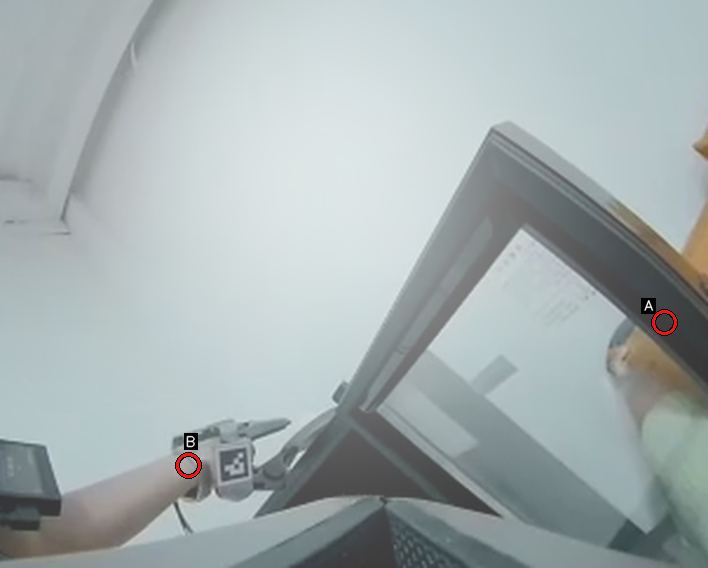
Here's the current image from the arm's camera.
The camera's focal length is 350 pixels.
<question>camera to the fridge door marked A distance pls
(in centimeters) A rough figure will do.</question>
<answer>15 centimeters.</answer>
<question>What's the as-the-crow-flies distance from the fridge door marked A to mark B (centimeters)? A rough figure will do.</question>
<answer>55 centimeters.</answer>
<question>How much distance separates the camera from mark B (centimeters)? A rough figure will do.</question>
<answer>44 centimeters.</answer>
